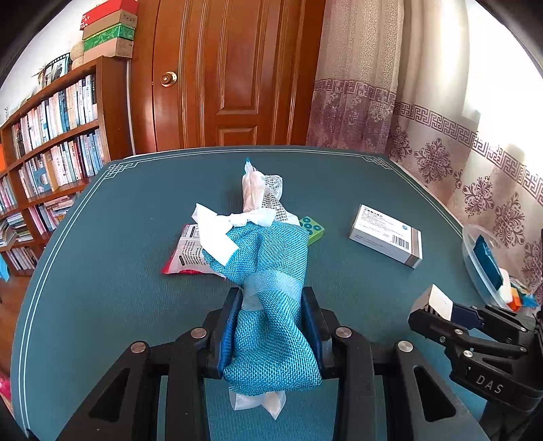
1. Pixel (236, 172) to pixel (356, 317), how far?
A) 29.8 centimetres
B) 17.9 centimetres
A
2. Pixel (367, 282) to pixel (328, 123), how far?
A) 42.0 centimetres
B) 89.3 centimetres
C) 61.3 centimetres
C
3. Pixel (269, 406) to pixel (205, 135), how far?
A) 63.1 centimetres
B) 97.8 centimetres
B
